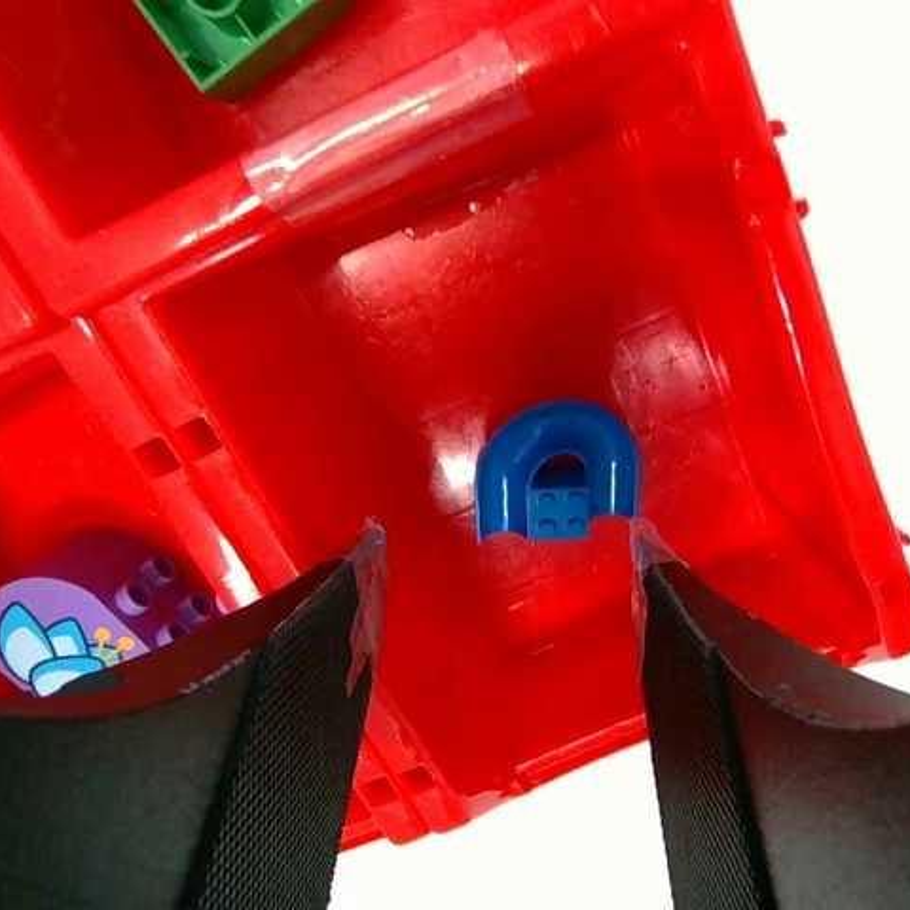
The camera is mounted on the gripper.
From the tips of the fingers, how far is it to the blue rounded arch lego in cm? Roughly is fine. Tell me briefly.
6cm in a straight line.
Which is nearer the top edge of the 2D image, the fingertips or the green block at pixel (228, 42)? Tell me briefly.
The green block at pixel (228, 42) is closer to the top edge than the fingertips.
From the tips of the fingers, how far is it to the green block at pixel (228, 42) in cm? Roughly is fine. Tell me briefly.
13cm in a straight line.
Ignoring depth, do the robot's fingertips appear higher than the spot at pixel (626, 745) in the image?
Yes.
